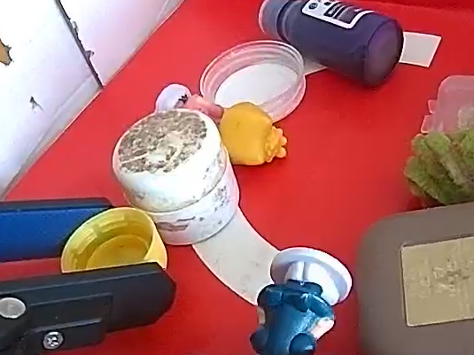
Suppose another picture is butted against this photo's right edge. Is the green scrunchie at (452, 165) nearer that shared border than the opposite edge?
yes
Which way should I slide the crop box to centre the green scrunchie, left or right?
right
